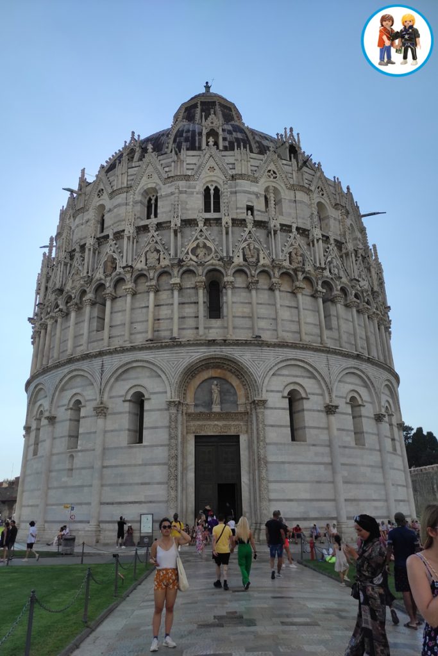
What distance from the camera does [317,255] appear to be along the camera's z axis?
2864 centimetres

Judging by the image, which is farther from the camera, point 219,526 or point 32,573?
point 32,573

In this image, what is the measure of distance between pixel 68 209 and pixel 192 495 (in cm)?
2233

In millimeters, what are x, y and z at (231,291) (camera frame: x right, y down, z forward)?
(663, -2006, 25875)

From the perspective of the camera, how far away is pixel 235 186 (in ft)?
95.1

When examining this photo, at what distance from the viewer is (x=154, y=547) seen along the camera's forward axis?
25.0 feet

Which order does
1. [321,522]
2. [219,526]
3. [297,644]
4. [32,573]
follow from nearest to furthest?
[297,644]
[219,526]
[32,573]
[321,522]

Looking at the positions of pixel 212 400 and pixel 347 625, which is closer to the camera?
pixel 347 625

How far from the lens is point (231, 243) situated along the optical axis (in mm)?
27109

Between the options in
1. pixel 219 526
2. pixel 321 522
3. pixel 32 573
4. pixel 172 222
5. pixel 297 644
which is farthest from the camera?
pixel 172 222

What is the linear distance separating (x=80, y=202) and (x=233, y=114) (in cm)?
1743

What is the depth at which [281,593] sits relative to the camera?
1098 centimetres

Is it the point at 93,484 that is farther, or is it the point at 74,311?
the point at 74,311

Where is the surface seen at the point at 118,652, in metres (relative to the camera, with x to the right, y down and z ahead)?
(-1.52, 4.91, 7.19)

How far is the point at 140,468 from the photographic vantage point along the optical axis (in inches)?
920

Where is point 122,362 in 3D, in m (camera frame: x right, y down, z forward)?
(-5.13, 1.83, 25.39)

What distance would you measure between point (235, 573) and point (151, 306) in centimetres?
1499

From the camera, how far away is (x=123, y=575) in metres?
14.2

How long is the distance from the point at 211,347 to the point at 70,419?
909 cm

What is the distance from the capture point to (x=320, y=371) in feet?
84.4

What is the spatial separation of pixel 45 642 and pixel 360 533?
531cm

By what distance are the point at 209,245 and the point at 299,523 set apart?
15.2m

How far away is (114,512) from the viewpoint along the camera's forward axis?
2312 centimetres
